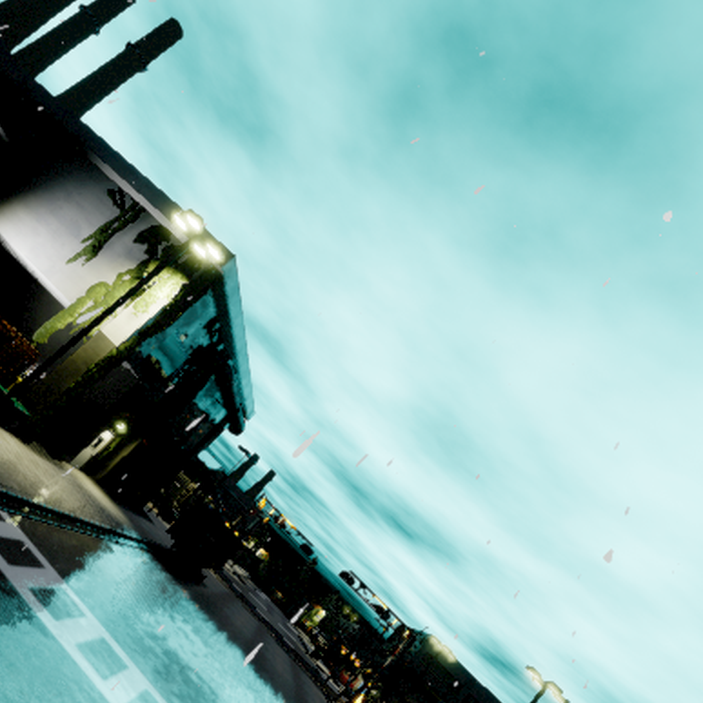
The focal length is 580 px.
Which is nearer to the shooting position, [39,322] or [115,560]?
[115,560]

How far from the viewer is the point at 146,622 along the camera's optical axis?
15.3m

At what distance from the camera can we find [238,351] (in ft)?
99.6

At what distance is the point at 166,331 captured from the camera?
24662mm

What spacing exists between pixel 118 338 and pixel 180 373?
7835 mm

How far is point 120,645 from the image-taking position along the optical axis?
11729mm

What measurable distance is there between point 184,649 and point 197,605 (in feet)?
33.7

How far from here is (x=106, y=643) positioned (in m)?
11.0

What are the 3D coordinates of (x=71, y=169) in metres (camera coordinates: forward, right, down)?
(24.43, -12.30, -7.87)

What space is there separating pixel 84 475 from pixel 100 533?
343 inches

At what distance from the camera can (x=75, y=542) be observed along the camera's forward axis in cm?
1575

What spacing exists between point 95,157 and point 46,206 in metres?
2.94

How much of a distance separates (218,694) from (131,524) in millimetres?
13980

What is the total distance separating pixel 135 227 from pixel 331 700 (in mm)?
40684

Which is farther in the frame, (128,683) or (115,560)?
(115,560)

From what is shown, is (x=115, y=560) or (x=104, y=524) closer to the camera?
(x=115, y=560)

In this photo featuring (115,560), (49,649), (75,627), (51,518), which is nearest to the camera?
(49,649)

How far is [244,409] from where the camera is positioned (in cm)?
4026

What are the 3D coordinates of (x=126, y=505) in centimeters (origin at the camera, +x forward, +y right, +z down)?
(3218, -1344, 916)

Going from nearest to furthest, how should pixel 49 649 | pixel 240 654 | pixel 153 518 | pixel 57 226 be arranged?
pixel 49 649
pixel 57 226
pixel 240 654
pixel 153 518

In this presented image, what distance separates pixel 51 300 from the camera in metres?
26.2

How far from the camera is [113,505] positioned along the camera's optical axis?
27.3m

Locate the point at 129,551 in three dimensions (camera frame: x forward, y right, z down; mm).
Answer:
(22470, -9277, 8321)
